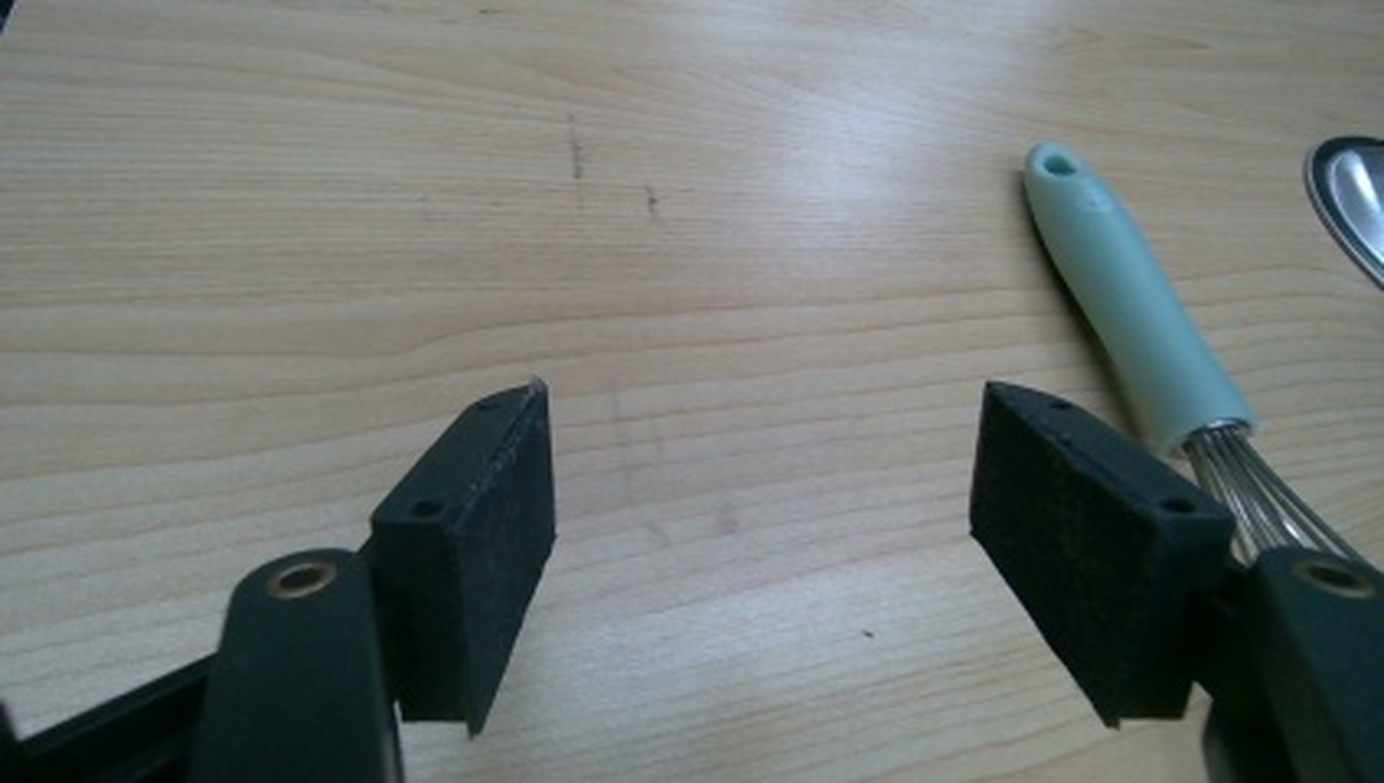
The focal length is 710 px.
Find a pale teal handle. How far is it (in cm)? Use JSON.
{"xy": [1183, 396], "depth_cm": 18.1}
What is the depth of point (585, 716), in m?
0.134
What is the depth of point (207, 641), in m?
0.127
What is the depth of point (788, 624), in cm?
15.3
